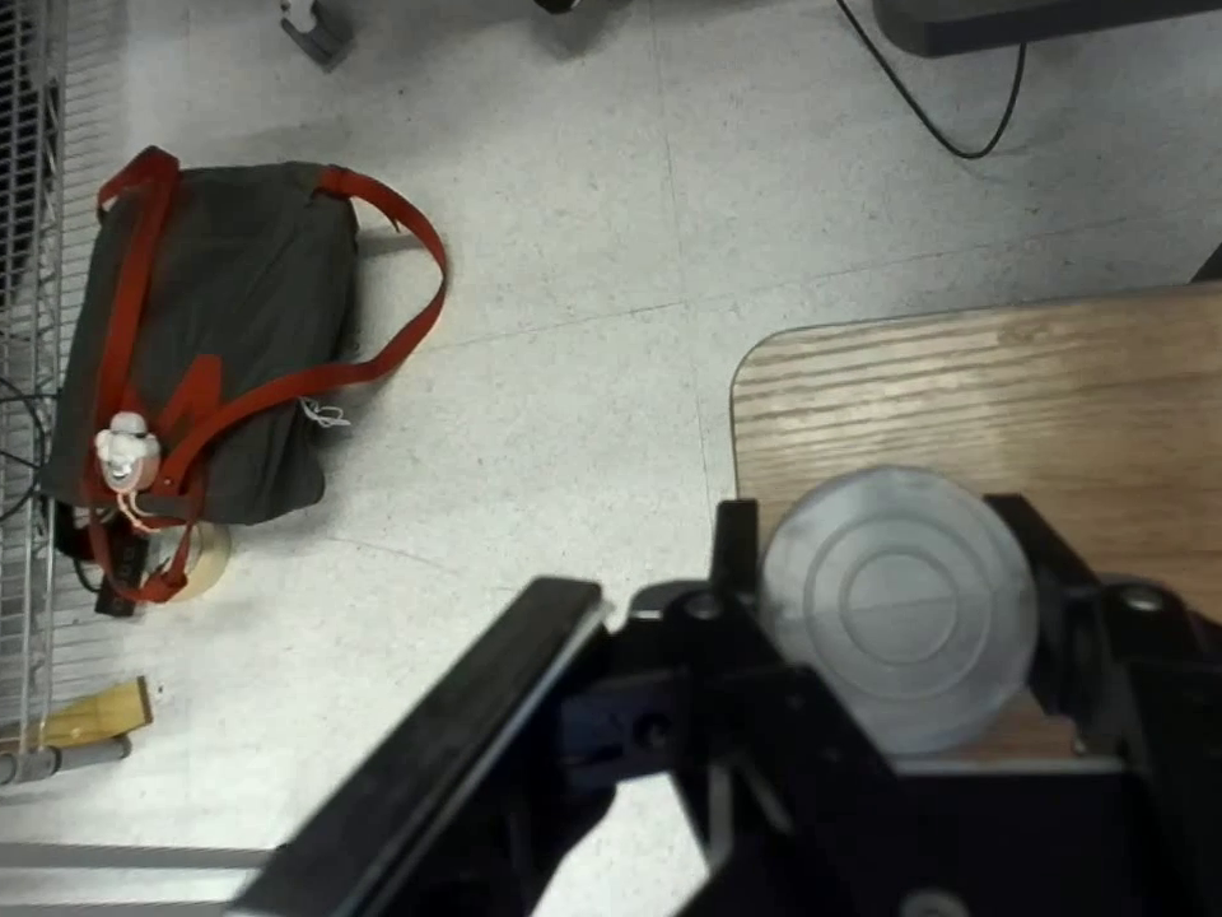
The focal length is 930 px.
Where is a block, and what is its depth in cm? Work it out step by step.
Pixel: (900, 613)
Opposite edges: (804, 497), (1009, 700)
Apparent size = √((1009 - 804)² + (700 - 497)²) = 289 px
Actual size ≈ 4.4 cm
Distance = focal length × actual size / apparent size = 930 × 4.4 / 289 = 14.2 cm
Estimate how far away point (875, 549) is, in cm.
14.9
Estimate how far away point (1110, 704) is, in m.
0.11
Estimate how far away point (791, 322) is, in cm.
93.8
